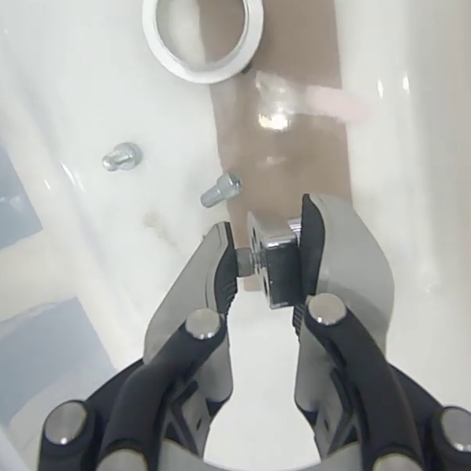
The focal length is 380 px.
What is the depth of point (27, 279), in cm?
21.0
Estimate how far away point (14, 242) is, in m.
0.203
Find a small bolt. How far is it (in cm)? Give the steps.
Location: (126, 156)
Opposite edges: (102, 158), (142, 154)
Size in pixels = √((142 − 102)² + (158 − 154)²) = 40 px
Physical size ≈ 1.9 cm
Depth = focal length × physical size / size in pixels = 380 × 1.9 / 40 = 18.1 cm
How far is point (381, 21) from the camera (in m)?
0.163
